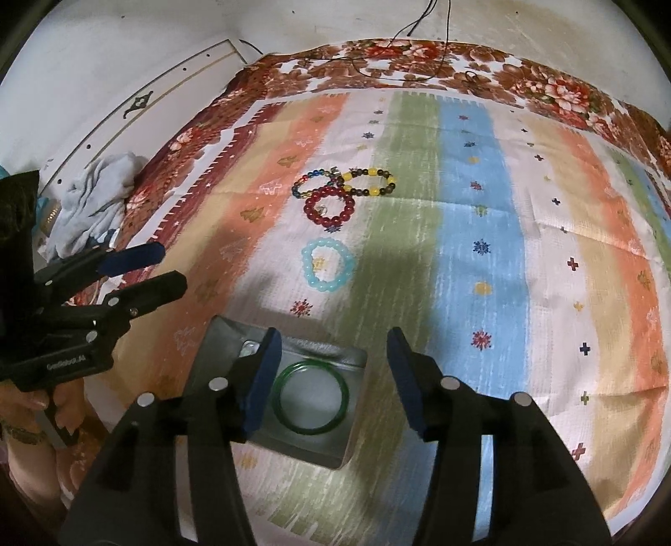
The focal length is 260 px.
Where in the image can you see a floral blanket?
(545, 88)

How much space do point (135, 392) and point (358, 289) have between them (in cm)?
33.5

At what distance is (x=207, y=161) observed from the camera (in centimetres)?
51.7

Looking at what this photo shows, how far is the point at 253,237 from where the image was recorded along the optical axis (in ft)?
1.133

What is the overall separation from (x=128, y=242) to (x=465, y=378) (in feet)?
1.974

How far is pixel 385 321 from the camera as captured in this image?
254 mm

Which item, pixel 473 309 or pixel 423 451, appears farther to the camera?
pixel 473 309

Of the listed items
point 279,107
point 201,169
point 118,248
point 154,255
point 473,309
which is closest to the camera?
point 154,255

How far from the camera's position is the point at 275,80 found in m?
0.715

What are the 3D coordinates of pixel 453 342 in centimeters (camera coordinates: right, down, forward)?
(11.5, 6.8, 22.5)

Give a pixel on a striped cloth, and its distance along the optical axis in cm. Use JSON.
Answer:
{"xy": [482, 252], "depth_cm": 27.0}

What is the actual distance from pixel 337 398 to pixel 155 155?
879 mm

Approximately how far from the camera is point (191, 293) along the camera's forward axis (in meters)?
0.310

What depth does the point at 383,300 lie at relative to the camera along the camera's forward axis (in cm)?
26.7

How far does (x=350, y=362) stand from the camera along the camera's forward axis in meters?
0.216

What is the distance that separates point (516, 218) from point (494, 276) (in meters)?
0.107

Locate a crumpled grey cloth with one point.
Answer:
[97,198]

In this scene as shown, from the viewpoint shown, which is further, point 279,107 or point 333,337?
point 279,107

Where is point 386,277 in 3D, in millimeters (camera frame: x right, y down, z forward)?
(56, 6, 279)

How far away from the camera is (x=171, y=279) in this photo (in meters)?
0.130
